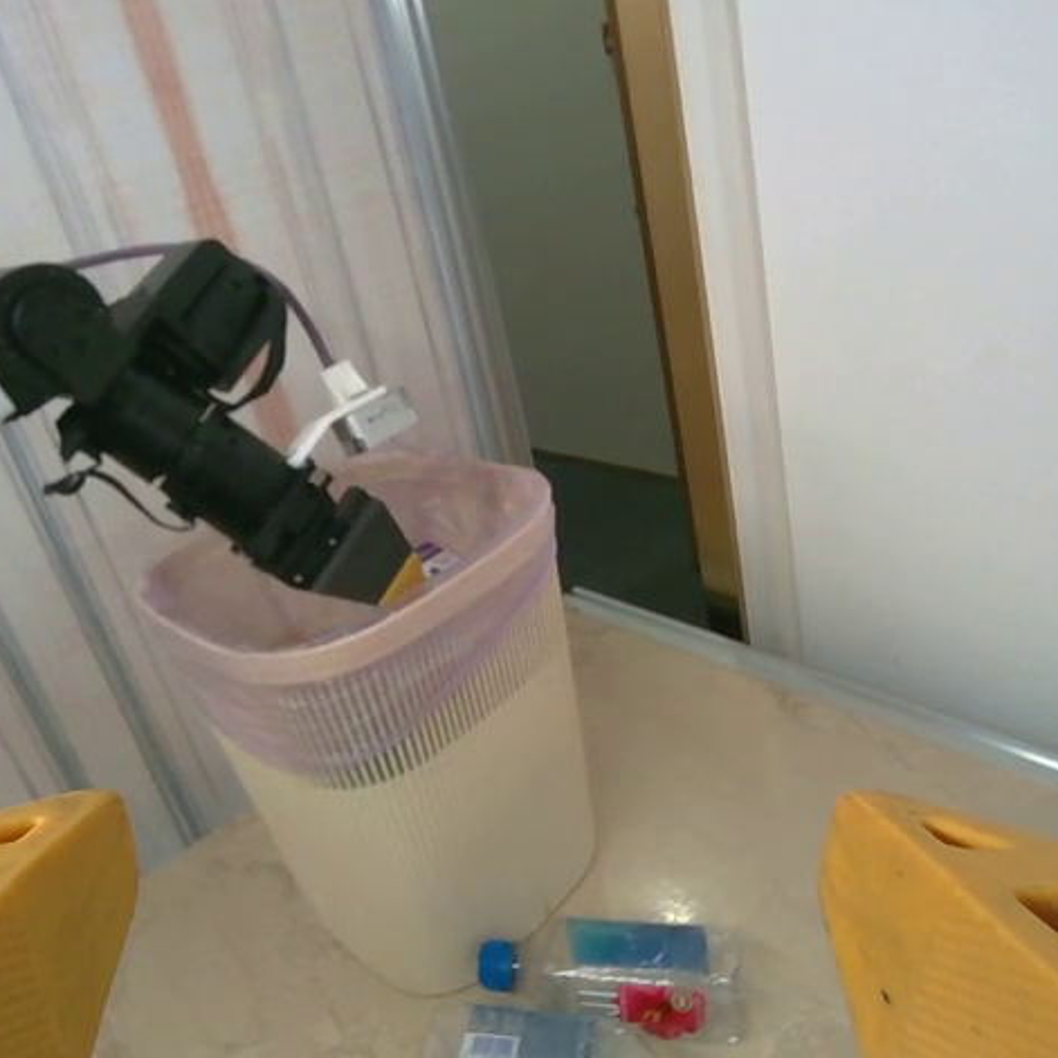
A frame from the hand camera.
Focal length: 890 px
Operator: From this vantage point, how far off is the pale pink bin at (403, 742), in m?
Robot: approx. 0.501 meters
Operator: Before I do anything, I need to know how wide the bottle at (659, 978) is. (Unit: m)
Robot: approx. 0.057 meters
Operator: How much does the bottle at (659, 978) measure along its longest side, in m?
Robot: approx. 0.161 meters
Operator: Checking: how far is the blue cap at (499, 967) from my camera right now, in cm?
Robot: approx. 56.2 centimeters
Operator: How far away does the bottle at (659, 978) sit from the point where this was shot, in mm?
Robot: approx. 531 millimeters
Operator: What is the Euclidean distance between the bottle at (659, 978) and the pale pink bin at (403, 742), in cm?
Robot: approx. 21.6 centimeters
